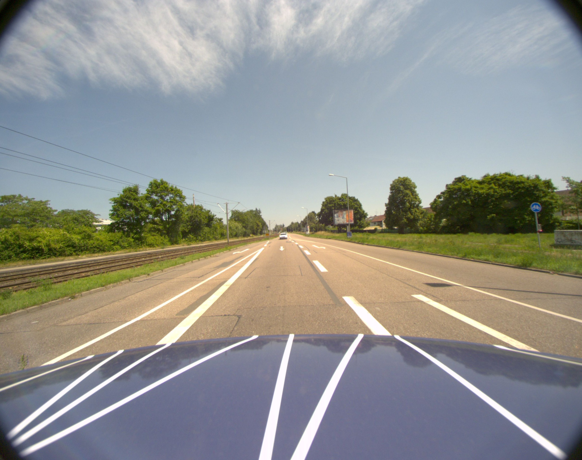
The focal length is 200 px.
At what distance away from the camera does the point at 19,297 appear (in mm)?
6465

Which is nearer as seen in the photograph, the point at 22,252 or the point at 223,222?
the point at 22,252

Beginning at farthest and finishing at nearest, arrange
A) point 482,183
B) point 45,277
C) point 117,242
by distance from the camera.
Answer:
point 482,183 → point 117,242 → point 45,277

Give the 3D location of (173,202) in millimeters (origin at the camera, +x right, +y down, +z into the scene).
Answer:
(-20100, -5070, 34759)

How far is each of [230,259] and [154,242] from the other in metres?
24.7

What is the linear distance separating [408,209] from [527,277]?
48893 millimetres

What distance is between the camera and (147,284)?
7.87 metres

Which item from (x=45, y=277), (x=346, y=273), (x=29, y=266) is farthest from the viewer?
(x=29, y=266)

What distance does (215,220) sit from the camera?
54281mm

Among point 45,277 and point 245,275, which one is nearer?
point 245,275

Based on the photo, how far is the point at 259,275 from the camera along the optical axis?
8102 millimetres

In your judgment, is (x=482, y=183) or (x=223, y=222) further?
(x=223, y=222)

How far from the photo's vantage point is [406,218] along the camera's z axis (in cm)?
4989

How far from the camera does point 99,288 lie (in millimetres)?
6941

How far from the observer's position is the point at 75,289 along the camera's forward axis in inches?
273

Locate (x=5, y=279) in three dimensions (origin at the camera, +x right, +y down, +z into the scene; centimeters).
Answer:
(-1466, 242, 1045)

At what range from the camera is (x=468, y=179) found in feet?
117

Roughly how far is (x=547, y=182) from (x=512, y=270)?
36469 mm

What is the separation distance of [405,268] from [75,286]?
1290 cm

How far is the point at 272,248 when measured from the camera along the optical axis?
2058 centimetres

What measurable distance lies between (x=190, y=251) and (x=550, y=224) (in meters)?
54.2

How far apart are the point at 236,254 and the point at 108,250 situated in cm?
1839

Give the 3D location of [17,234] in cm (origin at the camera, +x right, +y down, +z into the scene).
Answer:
(-2204, 21, 1641)
